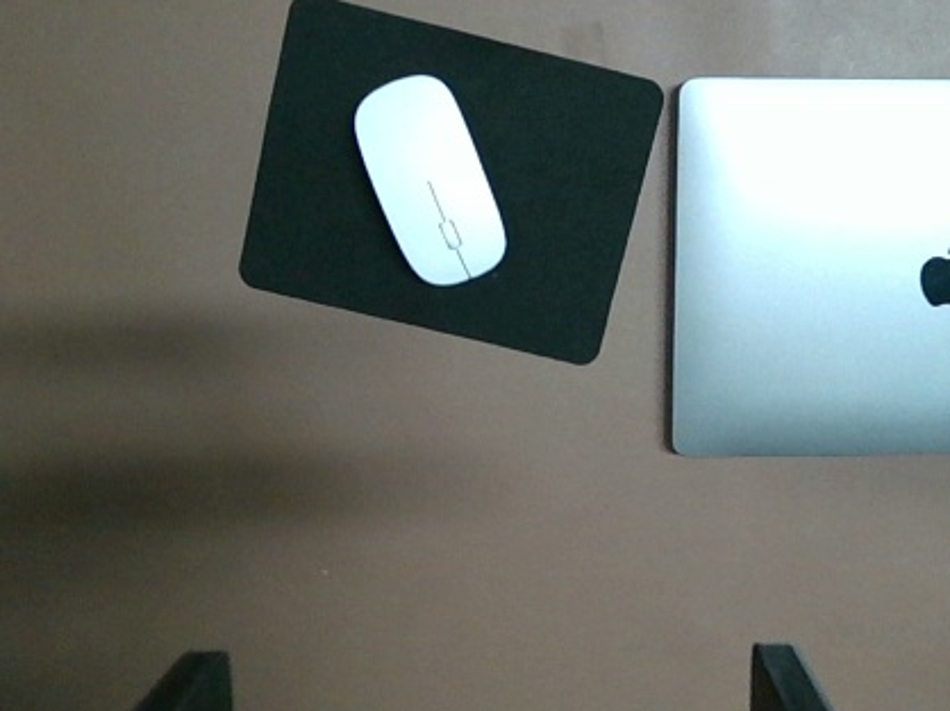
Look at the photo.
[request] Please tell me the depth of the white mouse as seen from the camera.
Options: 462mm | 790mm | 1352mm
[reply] 462mm
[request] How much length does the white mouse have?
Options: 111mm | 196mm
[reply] 111mm
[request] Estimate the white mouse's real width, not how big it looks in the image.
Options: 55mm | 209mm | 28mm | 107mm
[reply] 55mm
